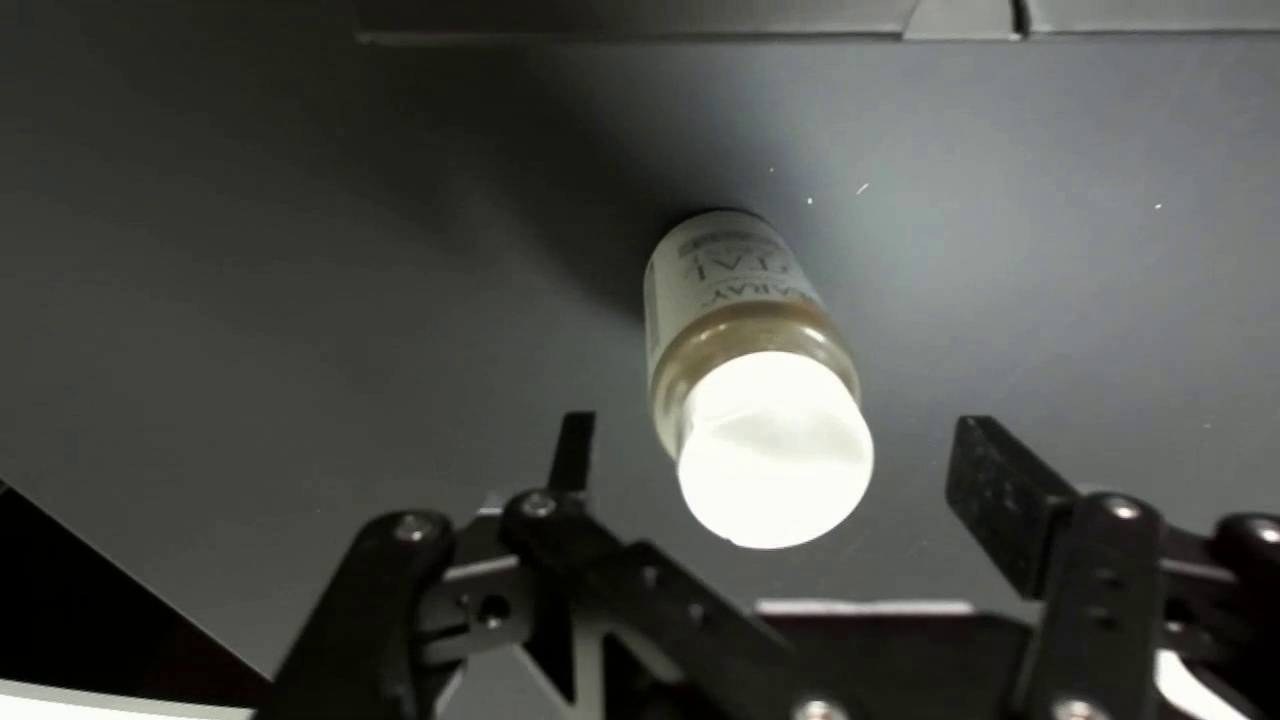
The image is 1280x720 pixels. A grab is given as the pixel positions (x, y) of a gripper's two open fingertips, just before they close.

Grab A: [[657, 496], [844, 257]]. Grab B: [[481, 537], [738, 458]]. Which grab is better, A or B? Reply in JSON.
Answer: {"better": "A", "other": "finger_hits_object"}

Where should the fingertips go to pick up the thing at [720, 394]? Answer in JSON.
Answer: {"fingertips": [[610, 430], [897, 342]]}

